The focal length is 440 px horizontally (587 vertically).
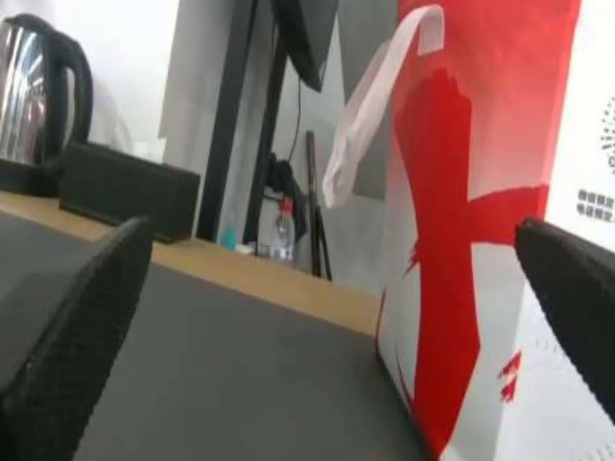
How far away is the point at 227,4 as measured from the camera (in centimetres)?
107.0

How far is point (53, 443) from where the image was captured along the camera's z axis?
0.081m

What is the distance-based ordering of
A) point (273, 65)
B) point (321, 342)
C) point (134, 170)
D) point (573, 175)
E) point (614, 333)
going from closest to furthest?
point (614, 333), point (573, 175), point (321, 342), point (134, 170), point (273, 65)

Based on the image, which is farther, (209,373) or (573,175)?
(209,373)

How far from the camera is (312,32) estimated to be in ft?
3.645

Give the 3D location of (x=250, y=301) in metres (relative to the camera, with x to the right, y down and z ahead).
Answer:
(-0.084, 0.077, 0.622)

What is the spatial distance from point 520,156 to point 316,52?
1.000 meters

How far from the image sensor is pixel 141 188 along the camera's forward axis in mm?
756

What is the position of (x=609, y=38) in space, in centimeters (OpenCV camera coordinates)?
(19.3, -9.2, 28.0)

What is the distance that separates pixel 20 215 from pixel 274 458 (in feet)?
1.830

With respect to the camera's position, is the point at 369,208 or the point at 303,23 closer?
the point at 303,23

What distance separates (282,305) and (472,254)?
1.248ft

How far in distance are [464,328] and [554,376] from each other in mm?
62

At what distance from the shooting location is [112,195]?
0.757 meters

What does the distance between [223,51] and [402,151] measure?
0.815 metres

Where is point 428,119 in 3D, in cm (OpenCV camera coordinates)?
(9.9, -6.9, 36.2)

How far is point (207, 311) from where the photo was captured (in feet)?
1.724

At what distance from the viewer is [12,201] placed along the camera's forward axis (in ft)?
2.342

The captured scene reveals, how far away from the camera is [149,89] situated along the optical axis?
86.3 cm

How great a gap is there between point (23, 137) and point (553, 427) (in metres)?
0.854

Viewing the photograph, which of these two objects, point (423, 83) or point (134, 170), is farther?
point (134, 170)

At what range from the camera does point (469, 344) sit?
323mm

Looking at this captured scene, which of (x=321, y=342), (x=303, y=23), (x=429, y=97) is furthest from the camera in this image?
(x=303, y=23)
